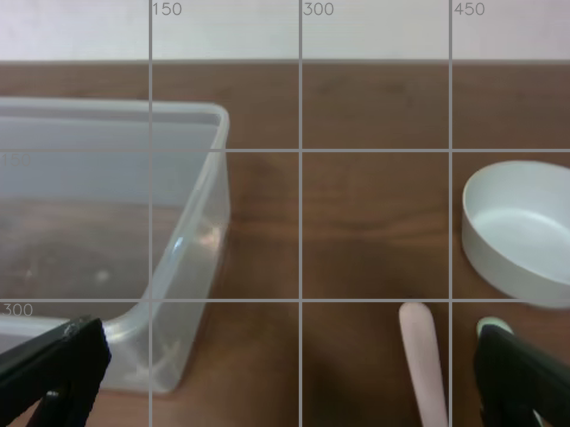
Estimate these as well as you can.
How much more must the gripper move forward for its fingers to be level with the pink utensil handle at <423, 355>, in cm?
11.2
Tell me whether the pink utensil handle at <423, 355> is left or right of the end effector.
right
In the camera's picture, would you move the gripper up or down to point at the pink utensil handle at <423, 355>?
down
